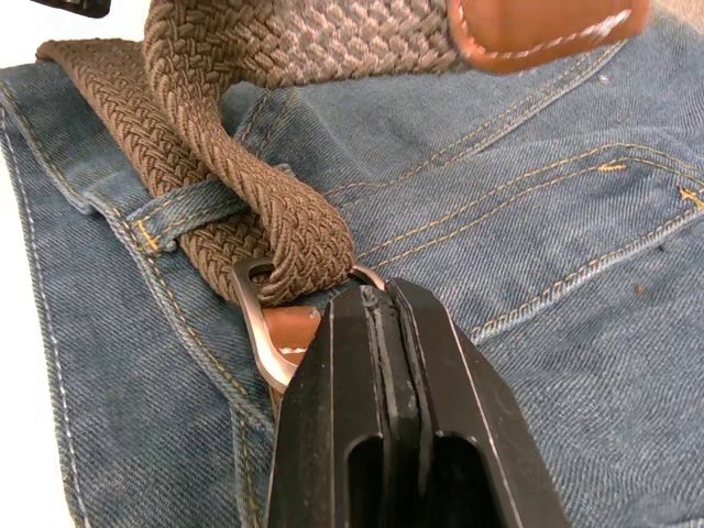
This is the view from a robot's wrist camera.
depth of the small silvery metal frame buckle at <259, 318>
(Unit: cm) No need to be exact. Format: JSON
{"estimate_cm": 9}
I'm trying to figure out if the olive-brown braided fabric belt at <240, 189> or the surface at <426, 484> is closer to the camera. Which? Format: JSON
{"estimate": "surface at <426, 484>"}
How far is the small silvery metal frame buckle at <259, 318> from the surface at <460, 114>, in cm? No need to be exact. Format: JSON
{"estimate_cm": 14}
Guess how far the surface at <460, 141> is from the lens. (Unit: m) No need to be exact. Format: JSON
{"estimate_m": 0.17}
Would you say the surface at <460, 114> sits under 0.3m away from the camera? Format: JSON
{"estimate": true}
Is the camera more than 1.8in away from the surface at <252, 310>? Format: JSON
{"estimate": true}
